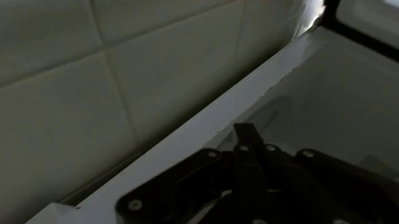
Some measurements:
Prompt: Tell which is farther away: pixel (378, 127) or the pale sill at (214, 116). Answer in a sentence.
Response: Of the two, pixel (378, 127) and the pale sill at (214, 116), the farther is pixel (378, 127).

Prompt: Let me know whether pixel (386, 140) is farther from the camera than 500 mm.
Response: no

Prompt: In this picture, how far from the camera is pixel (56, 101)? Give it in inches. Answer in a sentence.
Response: Seen from the camera, pixel (56, 101) lies at a depth of 6.9 in.

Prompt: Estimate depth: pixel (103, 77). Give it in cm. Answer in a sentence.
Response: The distance from the camera to pixel (103, 77) is 19.0 cm.

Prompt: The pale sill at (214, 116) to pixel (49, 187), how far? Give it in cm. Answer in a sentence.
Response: Measured in 3D, the distance from the pale sill at (214, 116) to pixel (49, 187) is 19.1 cm.

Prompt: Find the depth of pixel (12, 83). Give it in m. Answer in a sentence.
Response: The estimated depth of pixel (12, 83) from the camera is 0.147 m.

